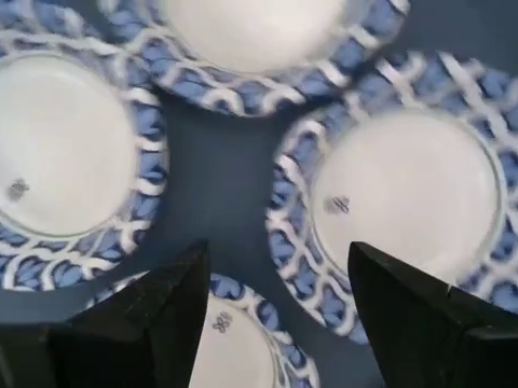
The distance from the fingertips to the white bowls at pixel (271, 322) is 11.0 centimetres.
